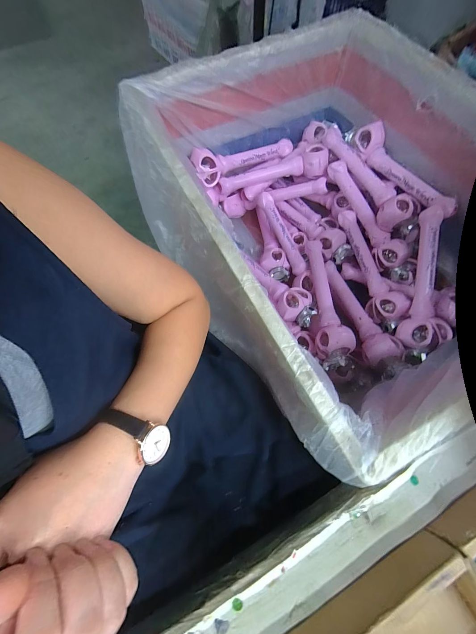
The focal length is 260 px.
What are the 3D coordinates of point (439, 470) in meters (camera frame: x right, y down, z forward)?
(0.242, 0.185, 0.308)

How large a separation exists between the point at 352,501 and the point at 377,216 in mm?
678

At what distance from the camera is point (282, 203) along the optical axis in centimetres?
83.6

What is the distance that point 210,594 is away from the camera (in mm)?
277

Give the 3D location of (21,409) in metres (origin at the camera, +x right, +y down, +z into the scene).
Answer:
(-0.153, 0.065, 0.181)

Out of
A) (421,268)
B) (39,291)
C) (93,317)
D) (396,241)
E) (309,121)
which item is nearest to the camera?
(39,291)

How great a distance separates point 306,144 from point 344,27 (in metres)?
0.246

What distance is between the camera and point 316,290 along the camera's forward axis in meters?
0.697

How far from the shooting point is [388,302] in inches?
26.62

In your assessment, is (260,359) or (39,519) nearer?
(39,519)

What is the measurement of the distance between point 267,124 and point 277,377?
722mm

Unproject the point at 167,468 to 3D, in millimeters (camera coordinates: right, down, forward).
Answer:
(-107, 229, 385)

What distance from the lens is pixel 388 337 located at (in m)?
0.602

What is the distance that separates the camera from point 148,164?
1.526 ft

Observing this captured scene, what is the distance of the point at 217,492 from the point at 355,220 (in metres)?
0.733

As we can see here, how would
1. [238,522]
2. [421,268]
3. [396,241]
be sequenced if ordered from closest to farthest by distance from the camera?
[238,522], [421,268], [396,241]

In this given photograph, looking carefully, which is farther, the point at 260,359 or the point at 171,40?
the point at 171,40

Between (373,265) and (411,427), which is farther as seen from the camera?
(373,265)

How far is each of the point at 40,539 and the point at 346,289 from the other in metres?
0.706

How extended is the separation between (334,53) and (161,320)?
2.800ft

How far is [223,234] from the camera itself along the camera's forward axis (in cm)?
39.9

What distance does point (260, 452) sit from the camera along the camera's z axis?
399 millimetres

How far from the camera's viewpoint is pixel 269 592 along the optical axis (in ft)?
0.895
